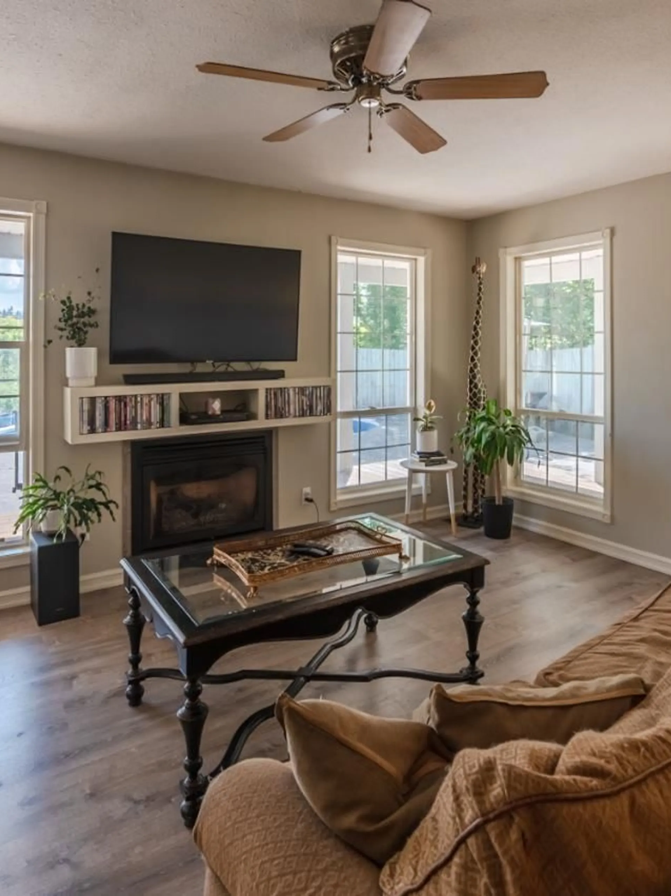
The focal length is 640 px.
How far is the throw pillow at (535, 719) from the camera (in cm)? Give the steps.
Edges: (424, 708), (646, 695)
True span ~ 37.9 cm
Span in pixels = sqrt((646 - 424)**2 + (708 - 695)**2) = 222 px
Depth = focal length * true span / span in pixels = 640 * 37.9 / 222 = 109.3 cm
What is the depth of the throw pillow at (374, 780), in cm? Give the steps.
Edges: (288, 755), (450, 757)
True span ~ 24.6 cm
Span in pixels = sqrt((450 - 288)**2 + (757 - 755)**2) = 162 px
Depth = focal length * true span / span in pixels = 640 * 24.6 / 162 = 97.2 cm
